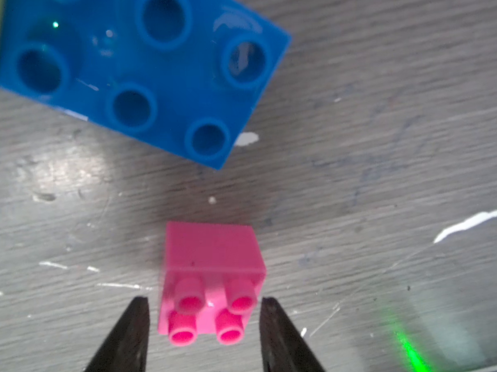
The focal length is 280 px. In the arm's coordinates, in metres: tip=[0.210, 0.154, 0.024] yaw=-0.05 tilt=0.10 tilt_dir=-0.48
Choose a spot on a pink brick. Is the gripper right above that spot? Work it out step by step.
Pink brick: pixel (210, 271)
Spot straight below the gripper: (213, 310)
Offset right in the image ≈ -0.001 m
Offset up in the image ≈ 0.021 m
Image right, in the arm's axes = (cos(yaw), sin(yaw)) = (cos(-0.05), sin(-0.05)) = (0.999, -0.050)
Image up, in the arm's axes = (-sin(yaw), cos(yaw)) = (0.050, 0.999)
Move = offset right * image right + offset up * image up = -0.001 * (0.999, -0.050) + 0.021 * (0.050, 0.999) = (0.000, 0.021) m
Target = tip + move = (0.210, 0.154) + (0.000, 0.021) = (0.210, 0.175) m
Length of the move = sqrt(0.000^2 + 0.021^2) = 0.021 m
Lined up (within 0.02 m)? 0.021 >= 0.02, so no
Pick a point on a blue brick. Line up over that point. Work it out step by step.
Blue brick: pixel (138, 49)
Spot straight below the gripper: (213, 310)
Offset right in the image ≈ -0.014 m
Offset up in the image ≈ 0.082 m
Image right, in the arm's axes = (cos(yaw), sin(yaw)) = (cos(-0.05), sin(-0.05)) = (0.999, -0.050)
Image up, in the arm's axes = (-sin(yaw), cos(yaw)) = (0.050, 0.999)
Move = offset right * image right + offset up * image up = -0.014 * (0.999, -0.050) + 0.082 * (0.050, 0.999) = (-0.010, 0.083) m
Target = tip + move = (0.210, 0.154) + (-0.010, 0.083) = (0.200, 0.237) m
Length of the move = sqrt((-0.010)^2 + 0.083^2) = 0.084 m
Lined up before moving (within 0.02 m)? 0.084 >= 0.02, so no
